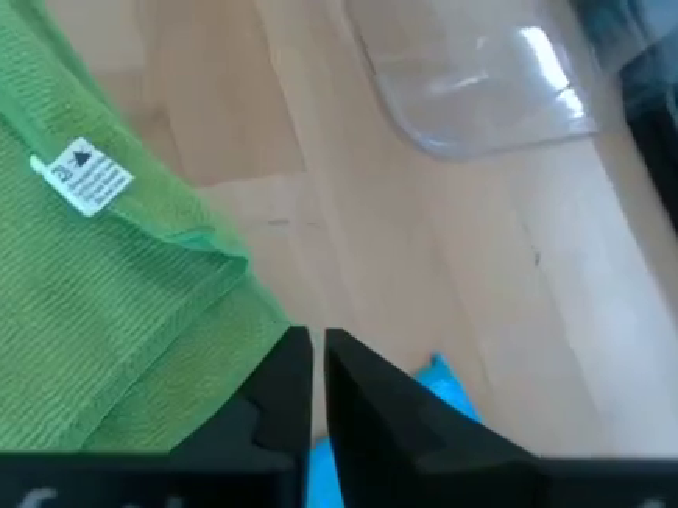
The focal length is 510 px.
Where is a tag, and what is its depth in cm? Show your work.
Location: (81, 175)
Edges: (58, 194), (99, 149)
Size in the image = sqrt((99 - 58)^2 + (194 - 149)^2) = 61 px
Real size ≈ 1.8 cm
Depth = focal length * real size / size in the image = 510 * 1.8 / 61 = 15.0 cm
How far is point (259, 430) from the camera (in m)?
0.065
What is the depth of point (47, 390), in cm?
13.9
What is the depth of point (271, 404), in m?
0.073
